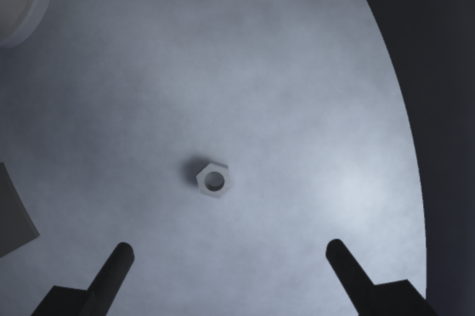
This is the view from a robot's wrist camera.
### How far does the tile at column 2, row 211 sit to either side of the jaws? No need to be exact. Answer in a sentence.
The lateral move that lines the hand up with the tile at column 2, row 211 is 25 cm left.

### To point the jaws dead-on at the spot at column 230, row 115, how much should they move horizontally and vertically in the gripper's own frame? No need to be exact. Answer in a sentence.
To point right at the spot at column 230, row 115, I need to shift 0 cm right and 6 cm up.

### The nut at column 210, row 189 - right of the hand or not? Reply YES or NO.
NO.

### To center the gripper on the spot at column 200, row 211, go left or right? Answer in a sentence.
The spot at column 200, row 211 is positioned to the gripper's left.

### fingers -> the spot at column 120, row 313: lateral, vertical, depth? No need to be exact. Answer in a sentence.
The three-part move needed to put the fingertips on the spot at column 120, row 313 is 13 cm left, 14 cm down and 9 cm forward.

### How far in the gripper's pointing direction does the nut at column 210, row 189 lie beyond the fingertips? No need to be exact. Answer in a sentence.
The approach depth from the fingertips to the nut at column 210, row 189 is about 8 cm.

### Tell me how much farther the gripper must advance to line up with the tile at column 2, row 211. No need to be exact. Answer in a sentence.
The approach-axis offset between the TCP and the tile at column 2, row 211 is 8 cm.

